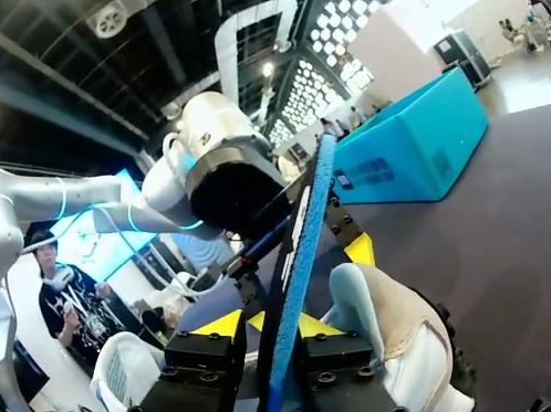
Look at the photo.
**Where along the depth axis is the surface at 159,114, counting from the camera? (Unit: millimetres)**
5957 mm

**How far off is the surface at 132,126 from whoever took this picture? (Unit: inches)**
219.2 in

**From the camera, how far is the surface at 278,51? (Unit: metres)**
6.193 m

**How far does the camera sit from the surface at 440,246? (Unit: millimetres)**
214 mm

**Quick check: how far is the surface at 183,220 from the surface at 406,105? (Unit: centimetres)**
60.6 cm

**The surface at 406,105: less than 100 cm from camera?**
yes

